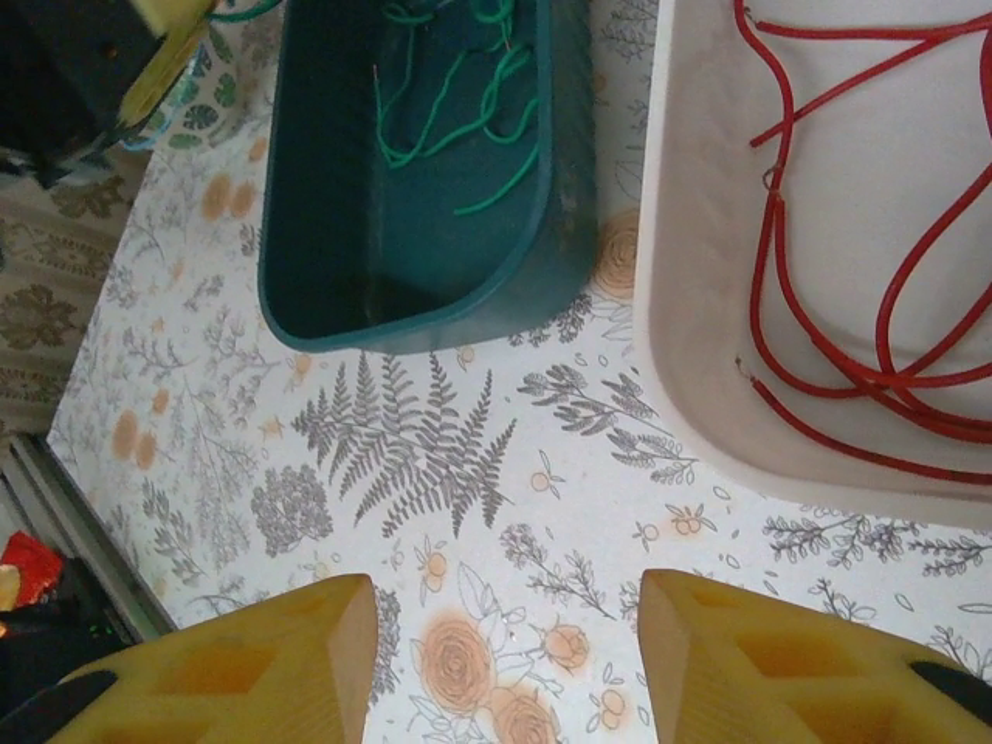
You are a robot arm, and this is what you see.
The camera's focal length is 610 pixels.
**Please state the horizontal and vertical adjustment that aligns the gripper's axis with the white tray at column 890, row 154. [cm]**
right: 13cm, then up: 5cm

**How far forward until the jaws are level with the white tray at column 890, row 154? [cm]**
14cm

